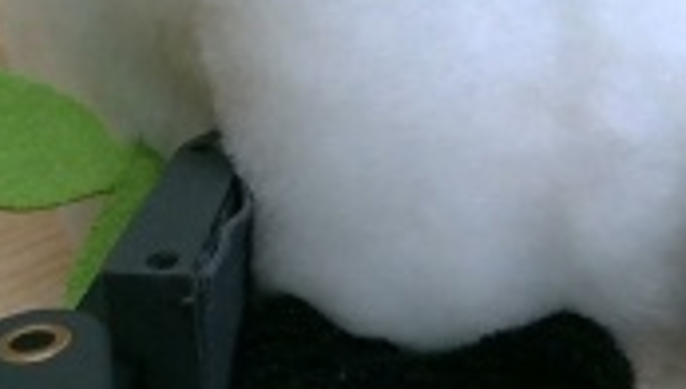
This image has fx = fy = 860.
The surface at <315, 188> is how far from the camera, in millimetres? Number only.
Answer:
82
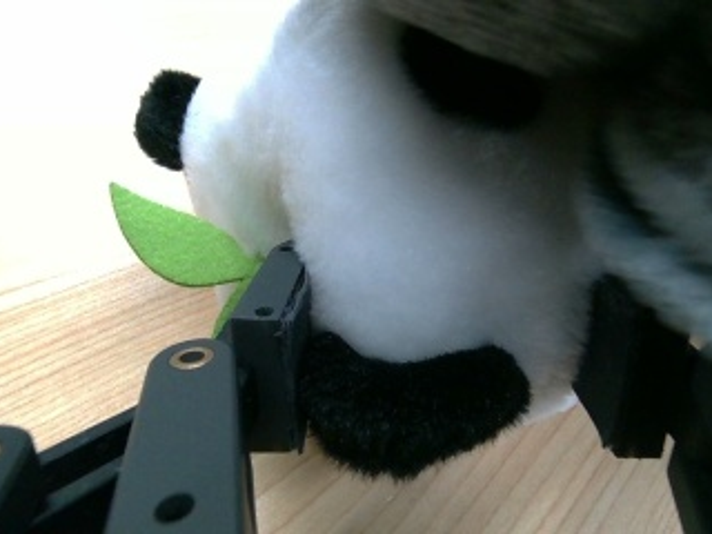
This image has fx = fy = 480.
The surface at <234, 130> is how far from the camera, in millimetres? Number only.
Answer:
95
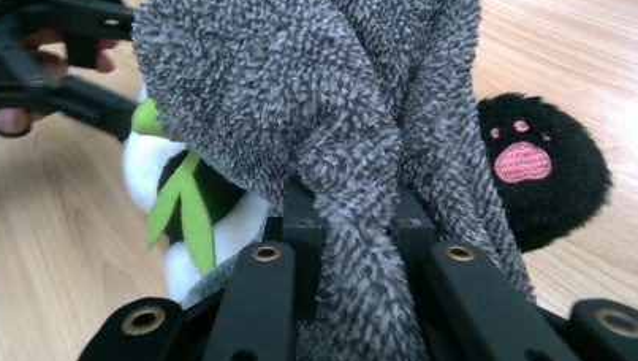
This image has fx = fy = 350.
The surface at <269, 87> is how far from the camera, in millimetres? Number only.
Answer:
88
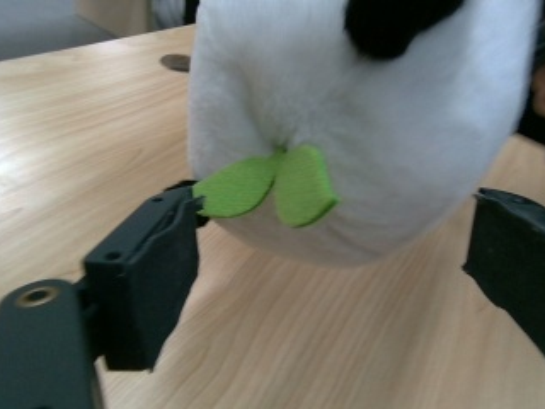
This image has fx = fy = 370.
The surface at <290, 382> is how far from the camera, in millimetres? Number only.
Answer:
196
